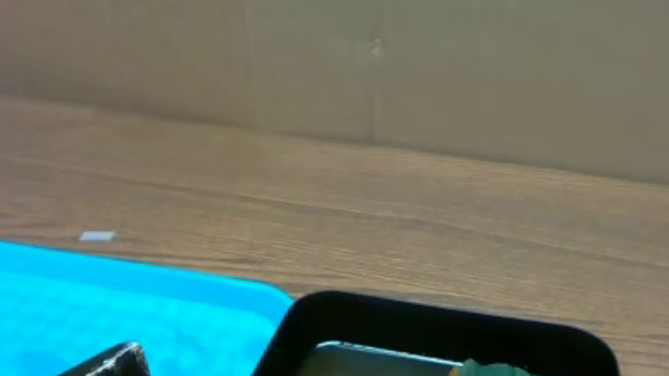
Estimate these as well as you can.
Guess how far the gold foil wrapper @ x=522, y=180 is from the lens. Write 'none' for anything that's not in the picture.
none
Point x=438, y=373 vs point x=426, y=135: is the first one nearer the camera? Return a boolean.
true
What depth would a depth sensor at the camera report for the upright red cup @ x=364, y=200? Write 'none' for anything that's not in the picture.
none
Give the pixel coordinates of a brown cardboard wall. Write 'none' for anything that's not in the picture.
x=555, y=5
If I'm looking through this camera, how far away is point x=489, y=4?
54.0 cm
